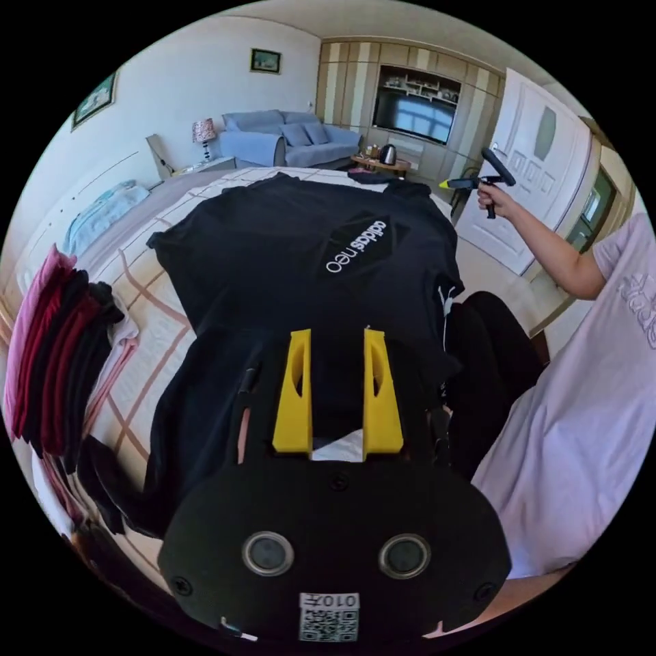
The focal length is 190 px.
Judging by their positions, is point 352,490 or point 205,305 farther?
point 205,305

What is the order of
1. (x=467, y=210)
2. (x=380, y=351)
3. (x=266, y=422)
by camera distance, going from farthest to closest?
1. (x=467, y=210)
2. (x=380, y=351)
3. (x=266, y=422)

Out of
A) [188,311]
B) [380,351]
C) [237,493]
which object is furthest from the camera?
[188,311]

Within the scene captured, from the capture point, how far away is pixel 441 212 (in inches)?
18.29

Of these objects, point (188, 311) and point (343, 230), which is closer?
point (188, 311)

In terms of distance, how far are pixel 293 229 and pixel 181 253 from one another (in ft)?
0.849

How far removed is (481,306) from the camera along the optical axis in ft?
1.329

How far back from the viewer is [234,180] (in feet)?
2.116

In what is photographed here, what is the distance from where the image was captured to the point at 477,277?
4.552 ft

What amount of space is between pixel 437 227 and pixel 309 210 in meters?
0.347

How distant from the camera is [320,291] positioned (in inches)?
11.30

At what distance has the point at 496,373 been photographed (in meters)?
0.293

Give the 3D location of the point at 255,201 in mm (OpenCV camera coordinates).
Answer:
(-216, -378, 444)

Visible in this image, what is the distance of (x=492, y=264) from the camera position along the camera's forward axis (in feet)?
5.036

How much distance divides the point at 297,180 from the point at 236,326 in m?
0.614

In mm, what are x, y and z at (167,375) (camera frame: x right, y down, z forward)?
(-230, 57, 206)

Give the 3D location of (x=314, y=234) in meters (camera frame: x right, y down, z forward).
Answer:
(-0.033, -0.205, 0.363)

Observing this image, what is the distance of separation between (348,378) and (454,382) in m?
0.246

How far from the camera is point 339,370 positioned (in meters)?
0.227

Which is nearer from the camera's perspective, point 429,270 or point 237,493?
point 237,493

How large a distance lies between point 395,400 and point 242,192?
0.686m

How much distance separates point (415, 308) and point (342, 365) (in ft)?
0.530

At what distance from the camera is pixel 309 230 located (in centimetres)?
37.1
